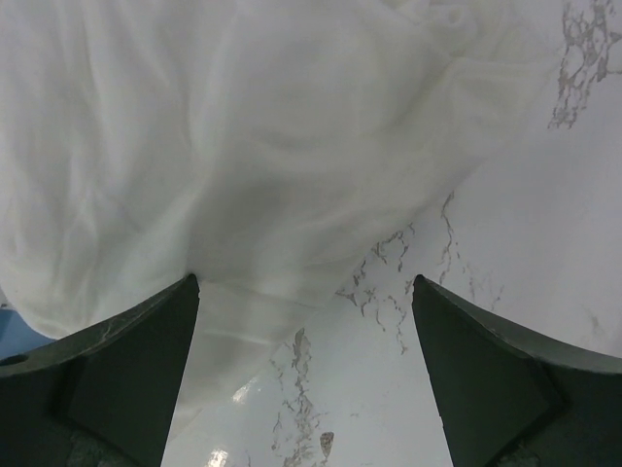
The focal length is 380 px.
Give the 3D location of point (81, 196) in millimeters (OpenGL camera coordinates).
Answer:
(-75, 13, -124)

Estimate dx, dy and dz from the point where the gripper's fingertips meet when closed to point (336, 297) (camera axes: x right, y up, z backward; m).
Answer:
(0.014, -0.008, -0.023)

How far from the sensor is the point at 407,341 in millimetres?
183

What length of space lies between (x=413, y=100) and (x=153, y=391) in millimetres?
138

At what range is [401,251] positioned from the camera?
0.17 metres

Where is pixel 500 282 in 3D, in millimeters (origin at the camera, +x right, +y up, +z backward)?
(91, -23, -181)

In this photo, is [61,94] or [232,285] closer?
[61,94]

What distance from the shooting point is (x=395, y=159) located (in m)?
0.15

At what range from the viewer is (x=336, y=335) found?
0.18 meters

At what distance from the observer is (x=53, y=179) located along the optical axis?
0.398ft

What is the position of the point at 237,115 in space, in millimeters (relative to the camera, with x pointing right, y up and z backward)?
(-25, 42, -134)

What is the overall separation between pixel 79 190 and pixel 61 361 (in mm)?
70

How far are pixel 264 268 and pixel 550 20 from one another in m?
0.15

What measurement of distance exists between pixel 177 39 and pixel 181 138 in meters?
0.03

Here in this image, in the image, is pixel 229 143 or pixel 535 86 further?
pixel 535 86

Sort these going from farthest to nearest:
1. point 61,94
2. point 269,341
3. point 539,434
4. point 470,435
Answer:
1. point 269,341
2. point 61,94
3. point 470,435
4. point 539,434

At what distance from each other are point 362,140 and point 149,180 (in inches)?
3.17

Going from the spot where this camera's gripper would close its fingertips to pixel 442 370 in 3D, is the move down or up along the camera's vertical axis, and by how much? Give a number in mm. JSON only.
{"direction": "down", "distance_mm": 21}

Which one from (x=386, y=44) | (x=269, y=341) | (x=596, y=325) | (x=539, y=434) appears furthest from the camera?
(x=596, y=325)

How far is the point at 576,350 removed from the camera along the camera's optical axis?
79 millimetres

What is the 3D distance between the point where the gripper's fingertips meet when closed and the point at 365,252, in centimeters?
3.5

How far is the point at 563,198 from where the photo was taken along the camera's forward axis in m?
0.17

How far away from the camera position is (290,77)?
0.14 metres

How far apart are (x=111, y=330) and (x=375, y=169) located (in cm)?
10.9

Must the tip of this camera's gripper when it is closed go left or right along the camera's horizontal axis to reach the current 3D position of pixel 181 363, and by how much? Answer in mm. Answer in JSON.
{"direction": "left", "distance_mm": 42}

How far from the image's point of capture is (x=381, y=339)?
0.18 metres
